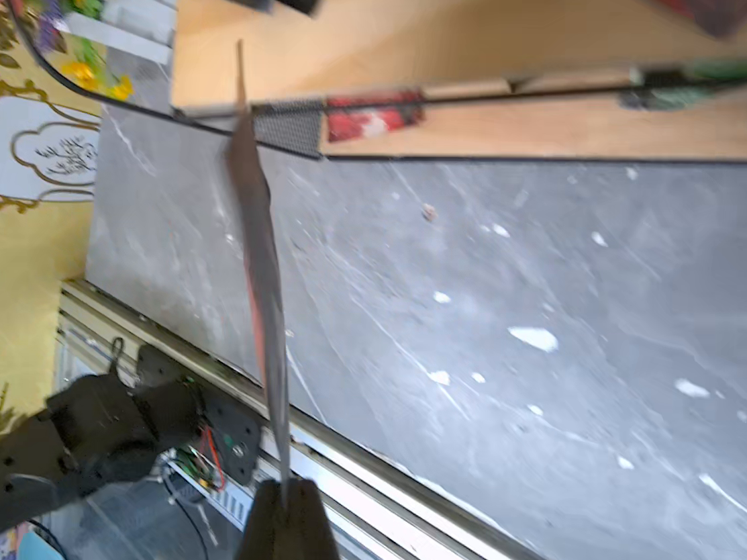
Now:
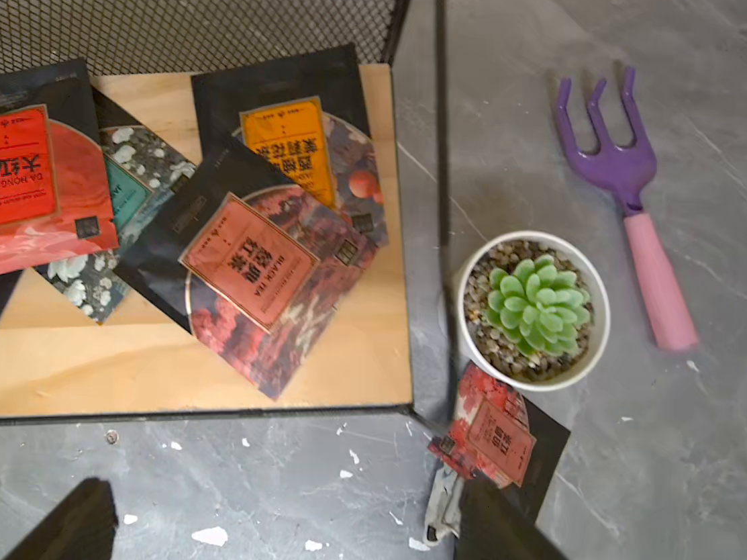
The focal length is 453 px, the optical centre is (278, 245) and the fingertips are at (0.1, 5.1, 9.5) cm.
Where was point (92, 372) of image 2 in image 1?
[421, 34]
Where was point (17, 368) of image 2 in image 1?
[342, 40]
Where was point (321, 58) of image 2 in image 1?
out of view
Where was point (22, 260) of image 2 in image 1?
out of view
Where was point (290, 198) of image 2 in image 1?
out of view
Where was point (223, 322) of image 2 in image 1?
out of view
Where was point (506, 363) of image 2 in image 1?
out of view
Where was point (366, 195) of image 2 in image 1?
out of view
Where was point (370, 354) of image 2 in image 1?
out of view
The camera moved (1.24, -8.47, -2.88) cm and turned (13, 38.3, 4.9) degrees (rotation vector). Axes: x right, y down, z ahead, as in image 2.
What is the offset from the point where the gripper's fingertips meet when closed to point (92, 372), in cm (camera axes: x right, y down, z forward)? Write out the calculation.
Match in image 1: (421, 34)
Lens distortion: small, but non-square pixels can throw off triangulation
Depth: about 20.2 cm
Right of the camera: about -8.3 cm
Down from the camera: about 5.3 cm
From the fingertips = (right, down, depth) - fingertips = (-8.3, 5.3, 20.2) - (0.1, 5.1, 9.5) = (-8.4, 0.2, 10.7) cm
Is that point where the fingertips would close? no
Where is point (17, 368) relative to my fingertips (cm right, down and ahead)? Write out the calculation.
Match in image 1: (342, 40)
Lens distortion: small, but non-square pixels can throw off triangulation
Depth: about 20.2 cm
Right of the camera: about -11.7 cm
Down from the camera: about 5.2 cm
From the fingertips = (right, down, depth) - fingertips = (-11.7, 5.2, 20.2) - (0.1, 5.1, 9.5) = (-11.8, 0.1, 10.7) cm
Is that point where the fingertips would close? no
